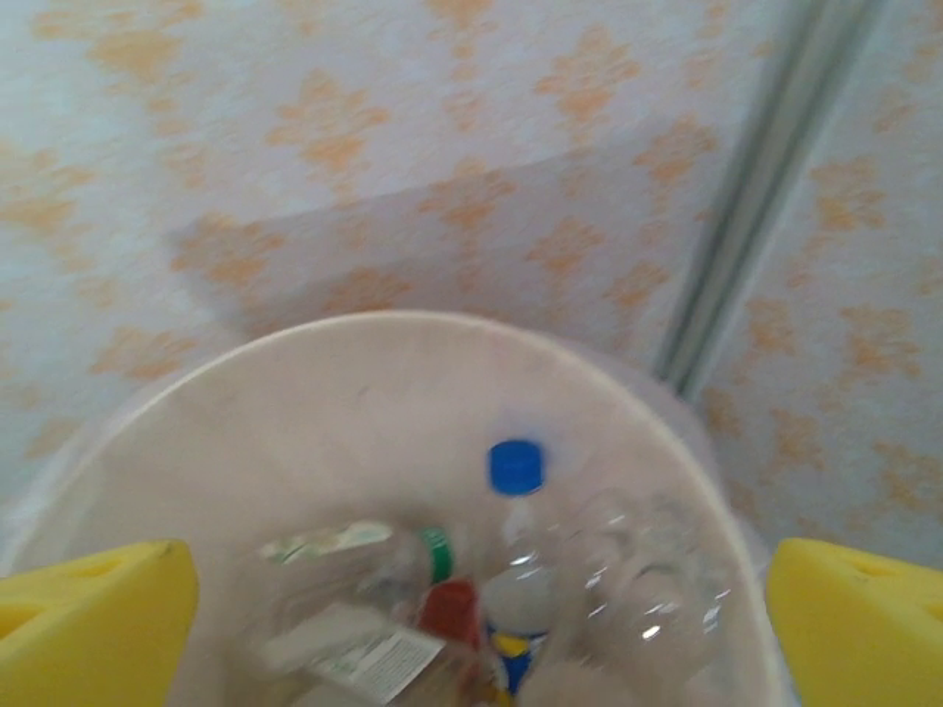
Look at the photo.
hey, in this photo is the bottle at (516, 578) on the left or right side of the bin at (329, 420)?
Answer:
right
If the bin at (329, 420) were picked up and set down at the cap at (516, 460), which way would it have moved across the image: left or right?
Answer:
right
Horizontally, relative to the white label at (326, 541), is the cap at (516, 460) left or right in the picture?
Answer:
right
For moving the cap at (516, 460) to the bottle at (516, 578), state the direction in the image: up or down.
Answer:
down
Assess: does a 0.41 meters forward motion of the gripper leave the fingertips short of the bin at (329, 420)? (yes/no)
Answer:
No
